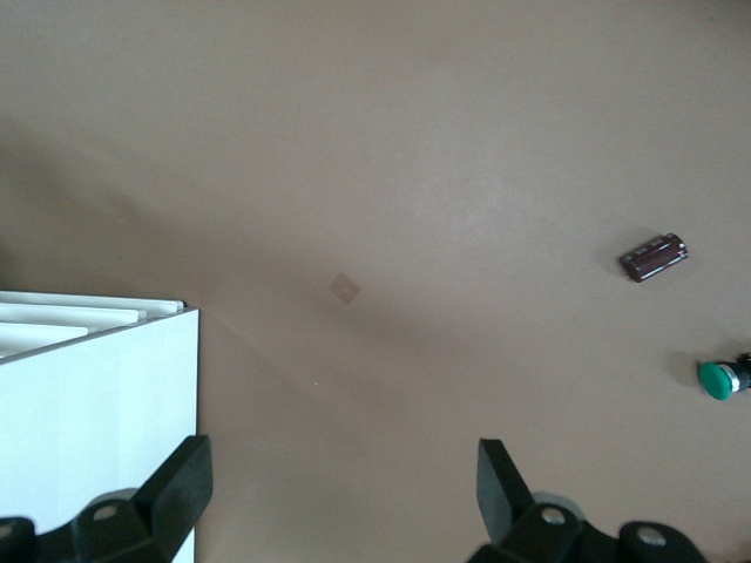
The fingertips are 13 in off the table.
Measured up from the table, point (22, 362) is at 10 in.
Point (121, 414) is 6 in above the table.
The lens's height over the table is 19 in.
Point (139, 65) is 0 in above the table.
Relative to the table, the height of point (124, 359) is 6 in.
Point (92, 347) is 7 in above the table.
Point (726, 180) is 0 in above the table.
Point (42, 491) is 9 in above the table.
